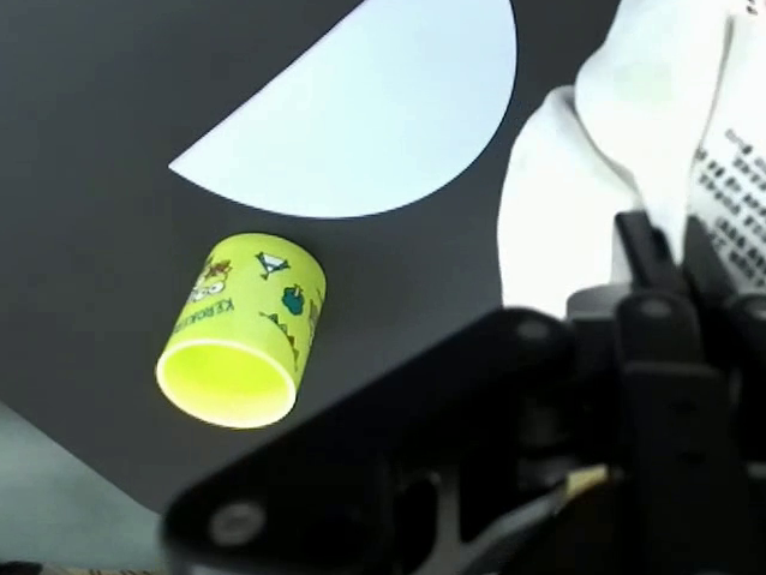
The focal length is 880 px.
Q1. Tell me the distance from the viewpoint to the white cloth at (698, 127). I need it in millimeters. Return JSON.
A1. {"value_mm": 166}

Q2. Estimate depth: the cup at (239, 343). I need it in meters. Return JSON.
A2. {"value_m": 0.527}

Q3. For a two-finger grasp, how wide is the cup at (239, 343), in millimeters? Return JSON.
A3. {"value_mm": 84}

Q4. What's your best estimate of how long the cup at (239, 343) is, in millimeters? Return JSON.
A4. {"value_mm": 128}

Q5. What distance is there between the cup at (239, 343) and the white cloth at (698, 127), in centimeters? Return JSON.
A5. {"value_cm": 42.5}

